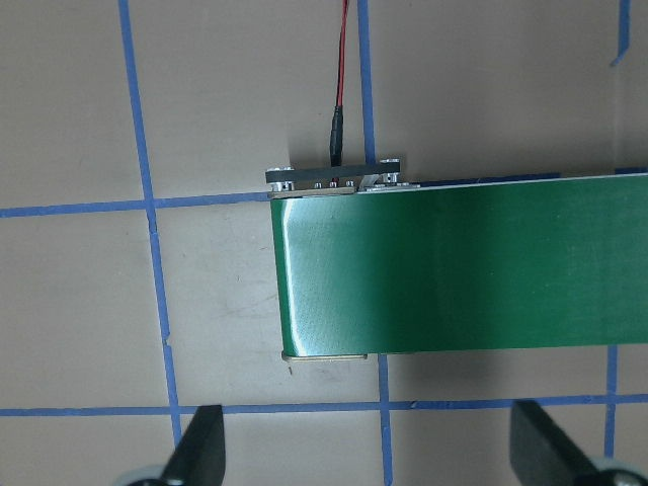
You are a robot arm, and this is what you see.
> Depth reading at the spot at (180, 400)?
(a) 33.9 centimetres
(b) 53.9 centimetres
(b) 53.9 centimetres
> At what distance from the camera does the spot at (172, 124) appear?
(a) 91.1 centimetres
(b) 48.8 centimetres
(b) 48.8 centimetres
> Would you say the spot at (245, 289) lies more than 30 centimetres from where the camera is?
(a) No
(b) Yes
(b) Yes
